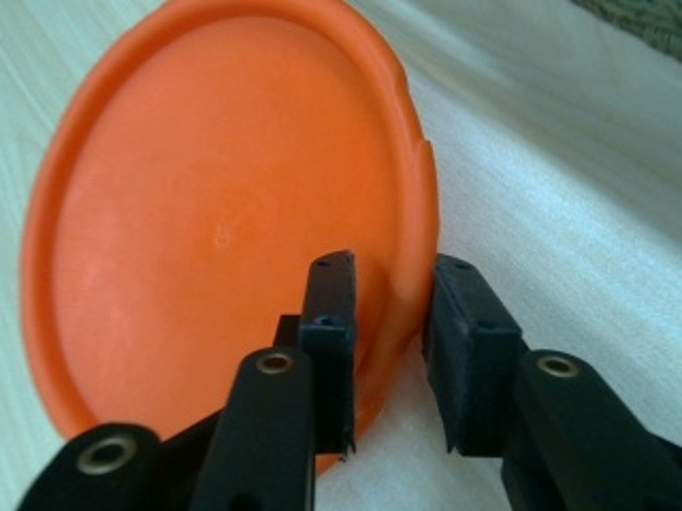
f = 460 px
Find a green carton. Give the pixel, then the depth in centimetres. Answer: There isn't a green carton in this view.
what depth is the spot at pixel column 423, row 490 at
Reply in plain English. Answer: Maybe 11.3 cm.
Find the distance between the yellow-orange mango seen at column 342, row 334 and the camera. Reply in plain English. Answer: I don't see any yellow-orange mango in this image.
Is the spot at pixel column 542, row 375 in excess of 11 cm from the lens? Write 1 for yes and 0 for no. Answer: 0
